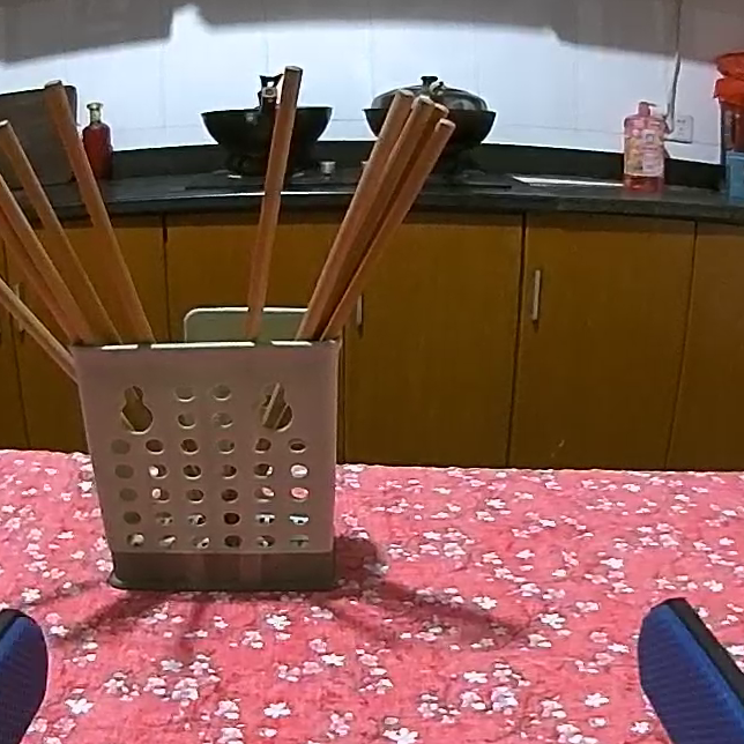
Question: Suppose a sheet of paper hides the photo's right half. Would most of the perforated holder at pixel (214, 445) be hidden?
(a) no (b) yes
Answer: a

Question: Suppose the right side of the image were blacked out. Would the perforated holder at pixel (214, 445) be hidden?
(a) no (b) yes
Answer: a

